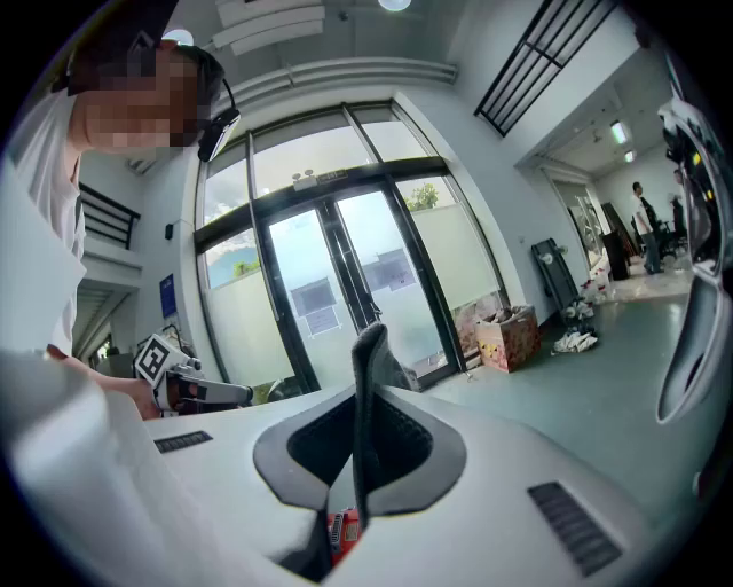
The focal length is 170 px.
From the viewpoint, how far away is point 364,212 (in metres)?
1.788

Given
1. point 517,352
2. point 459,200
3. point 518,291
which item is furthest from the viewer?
point 459,200

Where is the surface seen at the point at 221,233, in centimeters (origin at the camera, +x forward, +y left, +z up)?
(159.8, 167.5, 75.2)

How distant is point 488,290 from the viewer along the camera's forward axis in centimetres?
186.9

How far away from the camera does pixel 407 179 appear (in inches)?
76.12

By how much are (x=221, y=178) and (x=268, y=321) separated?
7.102ft

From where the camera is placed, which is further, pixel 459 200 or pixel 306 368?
pixel 459 200

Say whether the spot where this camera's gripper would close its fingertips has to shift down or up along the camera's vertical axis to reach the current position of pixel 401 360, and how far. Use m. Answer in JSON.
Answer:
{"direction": "down", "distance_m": 0.590}

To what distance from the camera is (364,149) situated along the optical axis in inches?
75.58

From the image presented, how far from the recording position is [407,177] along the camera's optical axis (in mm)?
1910

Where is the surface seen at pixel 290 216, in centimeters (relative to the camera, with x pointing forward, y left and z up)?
(172.0, 83.4, 90.4)

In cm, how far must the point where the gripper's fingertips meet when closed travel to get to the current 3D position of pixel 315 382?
177.1

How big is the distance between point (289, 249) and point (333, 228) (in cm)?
51.9

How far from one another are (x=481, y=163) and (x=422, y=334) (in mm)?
2324

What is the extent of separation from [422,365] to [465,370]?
1.668 feet

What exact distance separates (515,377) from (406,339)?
3.655ft

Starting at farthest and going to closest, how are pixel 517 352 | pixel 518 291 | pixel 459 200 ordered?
pixel 459 200 > pixel 518 291 > pixel 517 352

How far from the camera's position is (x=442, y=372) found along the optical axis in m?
1.712

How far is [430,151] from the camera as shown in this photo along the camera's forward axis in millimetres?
1974

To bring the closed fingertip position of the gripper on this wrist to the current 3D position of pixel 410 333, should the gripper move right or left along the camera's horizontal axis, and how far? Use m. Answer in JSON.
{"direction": "right", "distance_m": 0.467}

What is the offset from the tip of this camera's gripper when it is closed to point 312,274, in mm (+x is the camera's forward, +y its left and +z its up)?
(1589, 536, 289)

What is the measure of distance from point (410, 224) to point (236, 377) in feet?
8.358

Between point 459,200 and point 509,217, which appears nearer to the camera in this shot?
point 509,217

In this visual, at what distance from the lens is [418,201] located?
192.8cm

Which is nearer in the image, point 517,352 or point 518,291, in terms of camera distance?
point 517,352

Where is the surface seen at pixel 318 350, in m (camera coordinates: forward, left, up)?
(1.651, 0.466, -0.521)

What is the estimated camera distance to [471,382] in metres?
1.434
